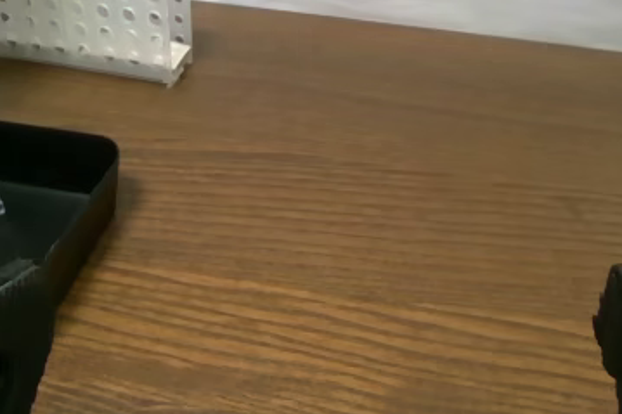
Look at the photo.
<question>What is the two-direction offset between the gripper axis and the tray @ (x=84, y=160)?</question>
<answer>0.151 m to the left and 0.110 m down</answer>
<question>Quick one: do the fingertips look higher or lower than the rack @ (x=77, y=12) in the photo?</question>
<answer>lower</answer>
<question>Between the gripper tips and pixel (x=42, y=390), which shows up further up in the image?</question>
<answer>the gripper tips</answer>
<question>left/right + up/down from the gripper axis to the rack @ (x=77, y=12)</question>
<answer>0.211 m to the left and 0.068 m down</answer>
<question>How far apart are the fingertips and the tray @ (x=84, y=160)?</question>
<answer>0.288 m</answer>
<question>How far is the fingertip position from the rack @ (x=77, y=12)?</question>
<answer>0.439 m</answer>
